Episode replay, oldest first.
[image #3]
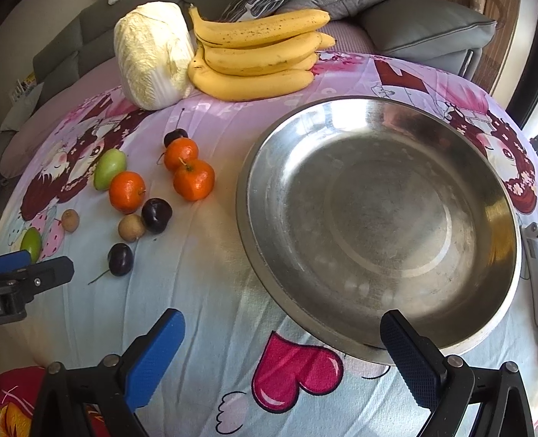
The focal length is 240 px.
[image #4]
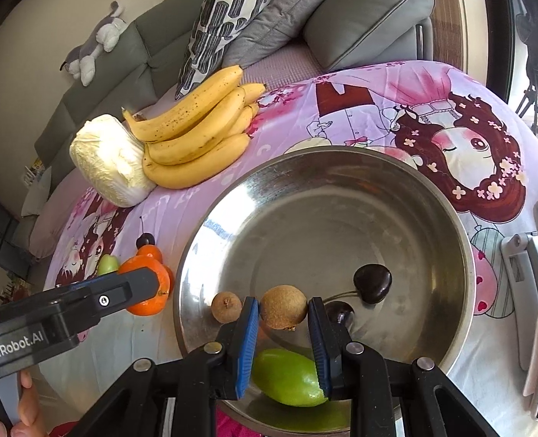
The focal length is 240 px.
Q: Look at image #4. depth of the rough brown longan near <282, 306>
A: 11.1 cm.
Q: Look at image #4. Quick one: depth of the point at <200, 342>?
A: 16.9 cm.
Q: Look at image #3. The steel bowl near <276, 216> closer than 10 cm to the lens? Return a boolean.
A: False
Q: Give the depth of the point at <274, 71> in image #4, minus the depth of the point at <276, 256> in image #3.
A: 30.6 cm.
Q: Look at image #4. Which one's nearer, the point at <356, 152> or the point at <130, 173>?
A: The point at <356, 152>.
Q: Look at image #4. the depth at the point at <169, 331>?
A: 20.5 cm.
